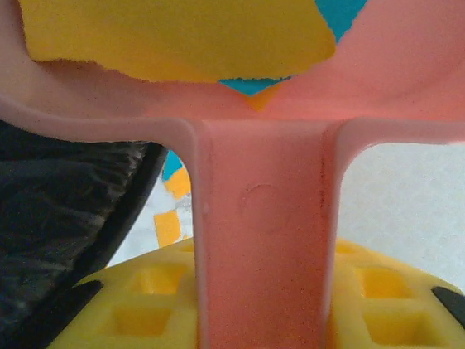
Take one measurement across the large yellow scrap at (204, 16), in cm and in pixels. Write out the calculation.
Real size ≈ 7.3 cm
Opposite edges: (22, 16), (321, 16)
Apparent size = 321 - 22 = 299 px
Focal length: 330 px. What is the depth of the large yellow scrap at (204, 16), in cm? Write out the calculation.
Distance = focal length * real size / apparent size = 330 * 7.3 / 299 = 8.1 cm
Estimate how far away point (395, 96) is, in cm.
8.4
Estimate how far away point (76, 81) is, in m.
0.081
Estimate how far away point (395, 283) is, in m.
0.067
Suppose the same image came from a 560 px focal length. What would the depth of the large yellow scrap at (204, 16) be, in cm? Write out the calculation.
Distance = focal length * real size / apparent size = 560 * 7.3 / 299 = 13.7 cm
